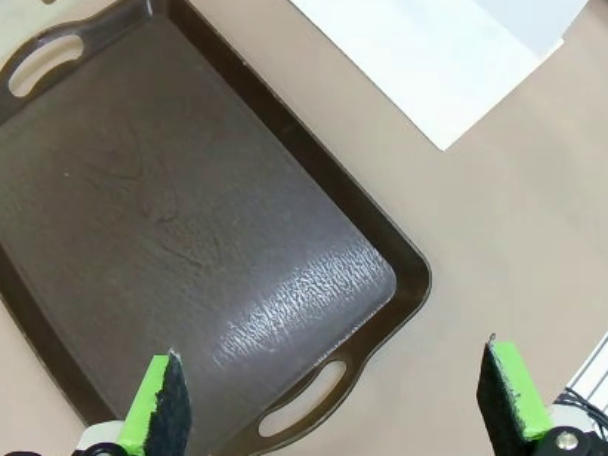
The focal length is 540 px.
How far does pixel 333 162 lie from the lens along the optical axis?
0.43 metres

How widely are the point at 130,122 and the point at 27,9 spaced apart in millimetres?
1304

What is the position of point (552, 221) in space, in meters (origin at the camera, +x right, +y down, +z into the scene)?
(0.232, -0.004, 0.463)

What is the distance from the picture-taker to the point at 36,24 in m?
1.39

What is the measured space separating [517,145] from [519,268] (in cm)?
11.9

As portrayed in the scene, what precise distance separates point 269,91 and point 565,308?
12.91 inches

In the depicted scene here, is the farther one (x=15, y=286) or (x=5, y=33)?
(x=5, y=33)

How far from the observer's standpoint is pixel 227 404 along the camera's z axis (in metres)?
0.40

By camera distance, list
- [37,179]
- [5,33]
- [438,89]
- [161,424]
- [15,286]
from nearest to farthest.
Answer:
[161,424] < [15,286] < [37,179] < [438,89] < [5,33]

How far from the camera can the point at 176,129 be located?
17.93 inches

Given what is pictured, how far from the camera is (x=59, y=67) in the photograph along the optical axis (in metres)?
0.46

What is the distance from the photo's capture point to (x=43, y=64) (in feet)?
1.51

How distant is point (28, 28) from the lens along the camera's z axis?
138.0 centimetres

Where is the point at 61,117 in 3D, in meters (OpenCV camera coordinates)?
(-0.224, -0.099, 0.451)

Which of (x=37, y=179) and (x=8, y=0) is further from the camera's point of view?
(x=8, y=0)

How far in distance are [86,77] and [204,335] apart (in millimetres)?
263

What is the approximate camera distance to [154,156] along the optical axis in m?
0.45

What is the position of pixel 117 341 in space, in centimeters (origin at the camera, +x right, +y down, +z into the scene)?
(-15.0, 9.2, 40.8)

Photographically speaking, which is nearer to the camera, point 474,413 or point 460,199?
point 474,413

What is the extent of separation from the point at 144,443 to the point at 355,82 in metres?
0.43

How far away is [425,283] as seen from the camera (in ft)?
1.36

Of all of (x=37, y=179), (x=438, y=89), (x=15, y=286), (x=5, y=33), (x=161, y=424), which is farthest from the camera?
(x=5, y=33)

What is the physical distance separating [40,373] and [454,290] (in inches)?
14.10
